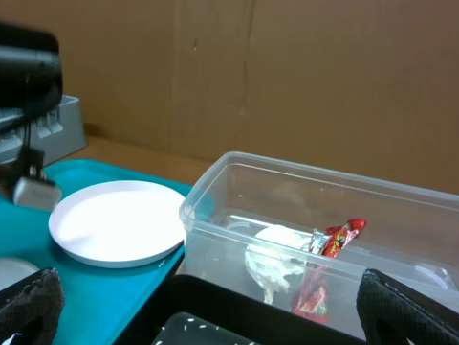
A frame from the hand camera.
[request] How far do I shift left or right to line up with the teal plastic tray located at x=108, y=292?
[reply] left by 10.5 cm
[request] wrist camera vertical offset from the tool axis to the teal plastic tray
[reply] down by 17.8 cm
[request] Tell me how much farther the gripper must advance to line up with the teal plastic tray.
[reply] 16.8 cm
